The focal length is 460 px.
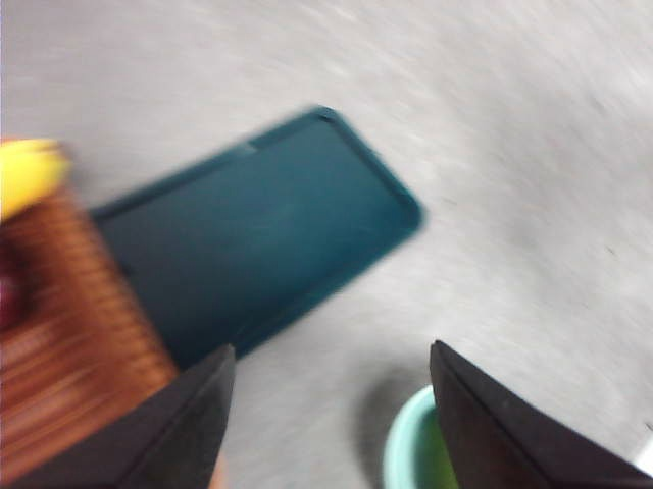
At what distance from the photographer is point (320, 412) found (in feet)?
1.109

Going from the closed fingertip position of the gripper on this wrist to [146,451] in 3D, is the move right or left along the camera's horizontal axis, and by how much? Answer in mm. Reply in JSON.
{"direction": "left", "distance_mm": 32}

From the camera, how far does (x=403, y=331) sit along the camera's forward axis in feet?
1.238

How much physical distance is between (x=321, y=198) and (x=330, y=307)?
10.3 centimetres

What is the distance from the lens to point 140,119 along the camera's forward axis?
418mm

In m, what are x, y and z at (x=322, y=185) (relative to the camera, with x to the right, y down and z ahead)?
(-0.010, -0.054, 0.423)

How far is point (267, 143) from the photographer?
1.420 feet

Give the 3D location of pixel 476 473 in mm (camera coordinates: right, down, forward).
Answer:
(28, 45, 93)

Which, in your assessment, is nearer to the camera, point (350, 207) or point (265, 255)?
point (265, 255)

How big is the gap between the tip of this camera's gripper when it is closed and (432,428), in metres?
0.232

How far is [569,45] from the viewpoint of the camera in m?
0.585

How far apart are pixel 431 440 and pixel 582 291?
0.214 meters

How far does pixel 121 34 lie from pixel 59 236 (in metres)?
0.261

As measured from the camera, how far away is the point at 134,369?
276 millimetres

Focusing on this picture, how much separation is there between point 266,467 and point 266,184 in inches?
8.93

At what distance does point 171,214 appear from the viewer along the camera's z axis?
38.2cm

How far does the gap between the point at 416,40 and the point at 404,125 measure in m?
0.131

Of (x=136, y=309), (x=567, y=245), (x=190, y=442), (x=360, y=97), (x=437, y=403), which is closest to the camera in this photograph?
(x=190, y=442)

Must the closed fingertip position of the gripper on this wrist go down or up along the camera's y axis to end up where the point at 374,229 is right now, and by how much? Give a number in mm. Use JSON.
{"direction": "up", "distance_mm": 43}

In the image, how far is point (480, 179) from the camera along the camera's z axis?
463mm

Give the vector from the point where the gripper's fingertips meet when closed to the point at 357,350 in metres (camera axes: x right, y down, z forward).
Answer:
(0.017, 0.054, 0.240)

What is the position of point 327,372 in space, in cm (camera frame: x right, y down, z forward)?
(-0.5, 9.7, 35.1)

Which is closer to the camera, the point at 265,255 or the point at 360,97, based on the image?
the point at 265,255

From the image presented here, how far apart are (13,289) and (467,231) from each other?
1.170 feet

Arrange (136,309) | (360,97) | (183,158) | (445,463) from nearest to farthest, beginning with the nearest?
1. (445,463)
2. (136,309)
3. (183,158)
4. (360,97)

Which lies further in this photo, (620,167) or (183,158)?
(620,167)

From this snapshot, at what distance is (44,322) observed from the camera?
0.322m
